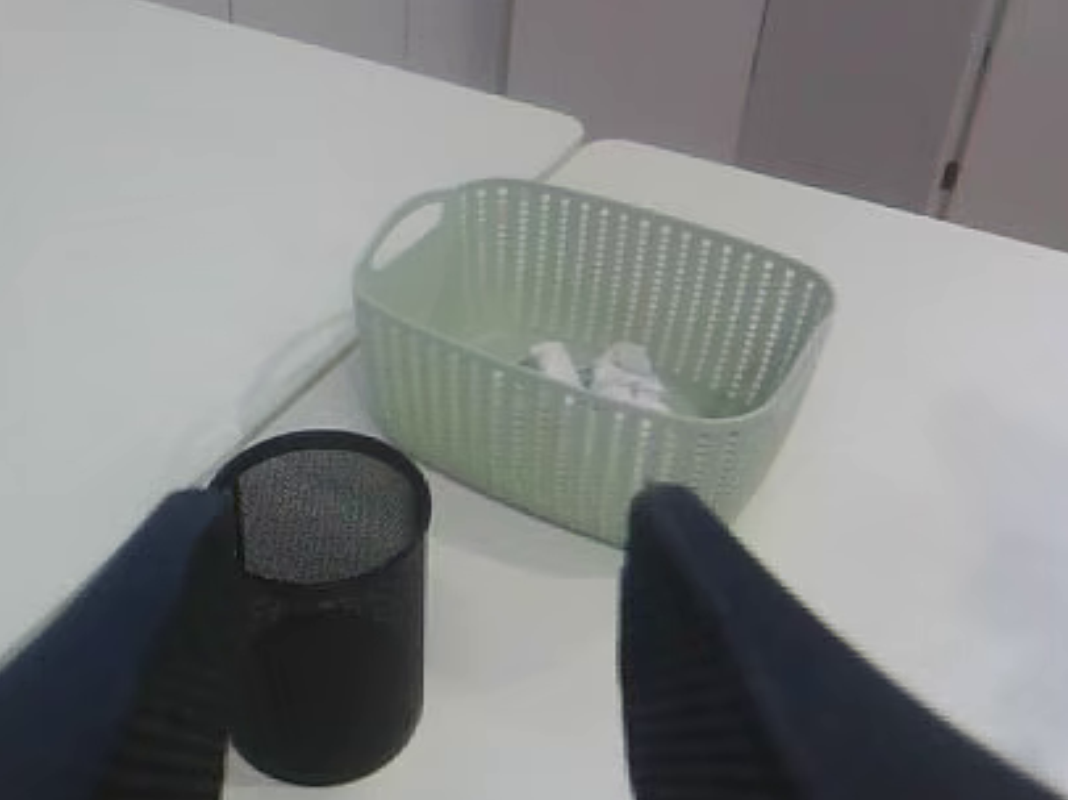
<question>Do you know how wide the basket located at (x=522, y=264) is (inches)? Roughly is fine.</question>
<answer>Approximately 8 inches</answer>
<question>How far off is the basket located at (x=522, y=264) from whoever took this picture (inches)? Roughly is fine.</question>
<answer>Approximately 28 inches</answer>
